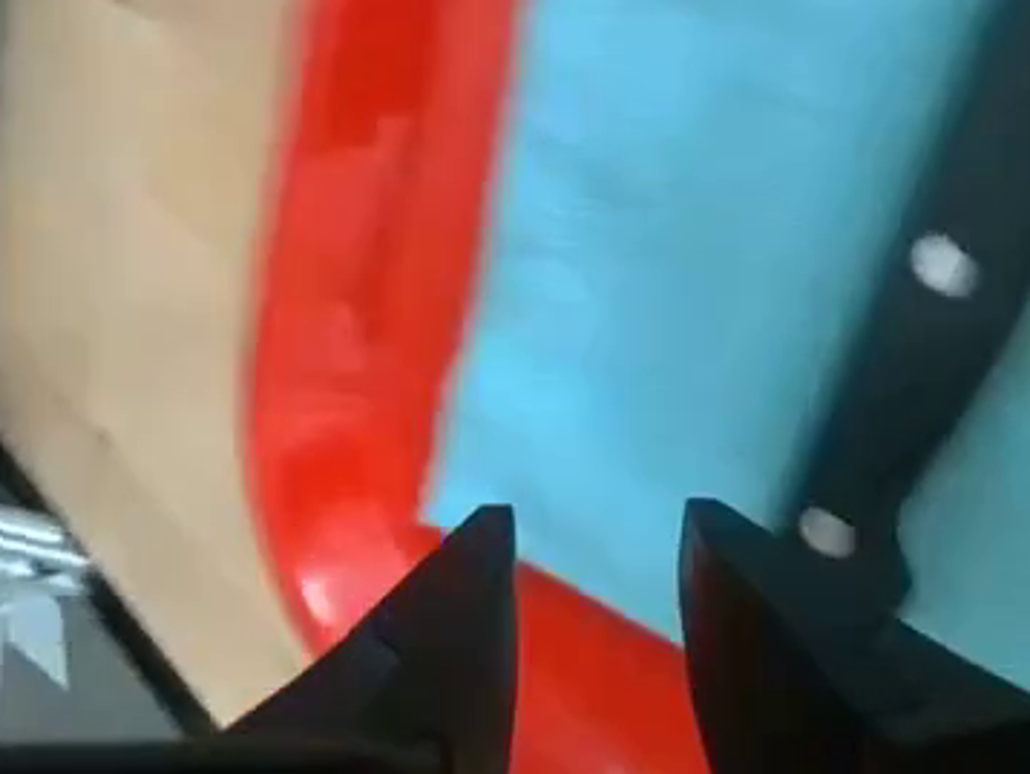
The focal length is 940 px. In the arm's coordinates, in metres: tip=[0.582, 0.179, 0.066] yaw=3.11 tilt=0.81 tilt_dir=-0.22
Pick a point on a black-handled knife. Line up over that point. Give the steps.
Black-handled knife: at (976, 234)
Spot straight below the gripper: (791, 457)
Offset right in the picture ~ 0.023 m
Offset up in the picture ~ 0.035 m
Picture right, in the arm's axes = (cos(yaw), sin(yaw)) = (cos(3.11), sin(3.11)) = (-1.000, 0.032)
Picture up, in the arm's axes = (-sin(yaw), cos(yaw)) = (-0.032, -1.000)
Move = offset right * picture right + offset up * picture up = 0.023 * (-1.000, 0.032) + 0.035 * (-0.032, -1.000) = (-0.024, -0.034) m
Goal = tip + move = (0.582, 0.179) + (-0.024, -0.034) = (0.558, 0.145) m
Distance to move = sqrt((-0.024)**2 + (-0.034)**2) = 0.042 m
Lined up before moving (within 0.02 m)? 0.042 >= 0.02, so no
